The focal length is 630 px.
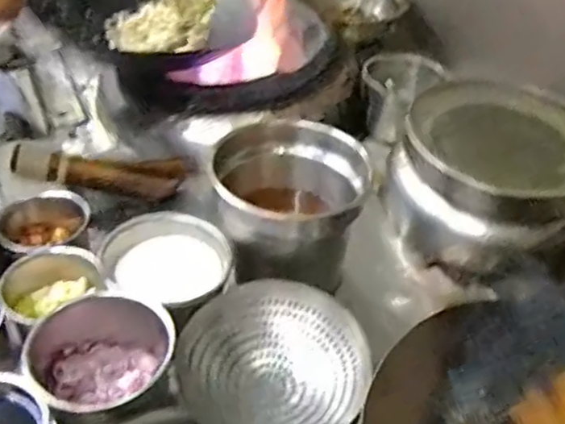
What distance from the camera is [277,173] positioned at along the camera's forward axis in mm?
1042

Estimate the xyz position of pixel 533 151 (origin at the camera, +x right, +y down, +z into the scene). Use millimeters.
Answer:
(477, -116, 1198)

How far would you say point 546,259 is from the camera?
105.0 cm

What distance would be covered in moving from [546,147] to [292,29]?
0.619 m

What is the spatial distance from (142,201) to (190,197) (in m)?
0.098

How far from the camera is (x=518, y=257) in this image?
3.456 ft

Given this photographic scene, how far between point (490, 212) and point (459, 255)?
10.1 cm

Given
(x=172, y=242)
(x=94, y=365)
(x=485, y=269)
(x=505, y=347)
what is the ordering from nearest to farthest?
1. (x=505, y=347)
2. (x=94, y=365)
3. (x=172, y=242)
4. (x=485, y=269)

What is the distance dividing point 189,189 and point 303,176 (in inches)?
10.85

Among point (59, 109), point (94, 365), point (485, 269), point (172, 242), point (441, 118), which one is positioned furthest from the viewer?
point (59, 109)

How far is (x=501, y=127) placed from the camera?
1.193m

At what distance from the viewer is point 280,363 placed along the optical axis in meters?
0.862

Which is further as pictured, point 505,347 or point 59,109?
point 59,109

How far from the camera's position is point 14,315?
78.2 cm

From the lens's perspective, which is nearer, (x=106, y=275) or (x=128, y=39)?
(x=106, y=275)

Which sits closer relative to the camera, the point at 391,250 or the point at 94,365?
the point at 94,365

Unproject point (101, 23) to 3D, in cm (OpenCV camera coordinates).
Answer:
(-39.1, -40.8, 138.4)

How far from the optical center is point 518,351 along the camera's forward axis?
2.425 feet

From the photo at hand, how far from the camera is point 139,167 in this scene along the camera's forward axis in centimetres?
115.1

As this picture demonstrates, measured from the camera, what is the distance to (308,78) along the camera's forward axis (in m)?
1.282

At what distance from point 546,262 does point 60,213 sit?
794mm

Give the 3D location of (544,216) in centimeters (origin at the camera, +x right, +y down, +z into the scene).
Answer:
(41.6, 0.7, 100.0)

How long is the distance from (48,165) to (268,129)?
38.9cm
